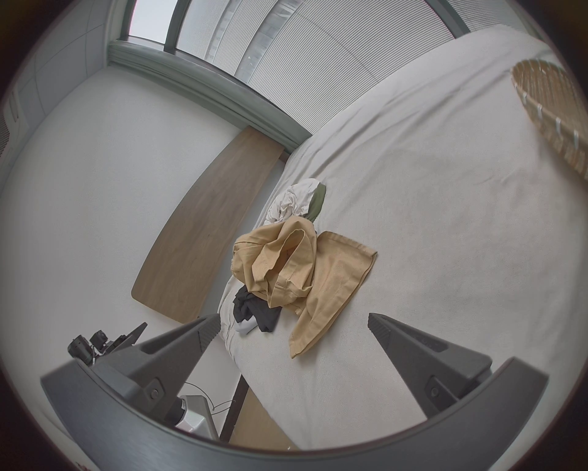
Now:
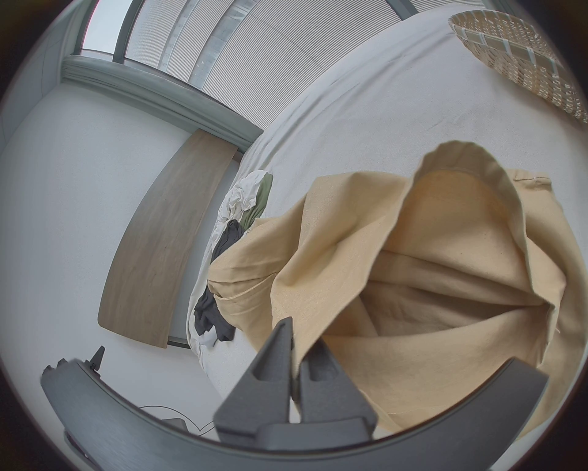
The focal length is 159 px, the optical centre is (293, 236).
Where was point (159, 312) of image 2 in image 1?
[194, 293]
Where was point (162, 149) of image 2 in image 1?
[212, 141]
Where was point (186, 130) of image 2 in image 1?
[237, 126]
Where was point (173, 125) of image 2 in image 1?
[224, 119]
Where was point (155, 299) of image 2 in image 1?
[191, 281]
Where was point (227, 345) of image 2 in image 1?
[265, 336]
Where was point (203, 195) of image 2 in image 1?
[249, 190]
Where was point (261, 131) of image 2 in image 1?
[309, 134]
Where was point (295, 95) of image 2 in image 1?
[346, 103]
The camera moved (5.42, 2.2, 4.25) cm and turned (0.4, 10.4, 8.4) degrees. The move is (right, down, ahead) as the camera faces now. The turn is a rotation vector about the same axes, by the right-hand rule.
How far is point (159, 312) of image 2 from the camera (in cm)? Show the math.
In image 1: (194, 293)
Lens distortion: too large to triangulate
Estimated depth ~ 60.5 cm
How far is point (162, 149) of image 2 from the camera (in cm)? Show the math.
In image 1: (212, 141)
Lens distortion: too large to triangulate
Estimated depth ~ 87.0 cm
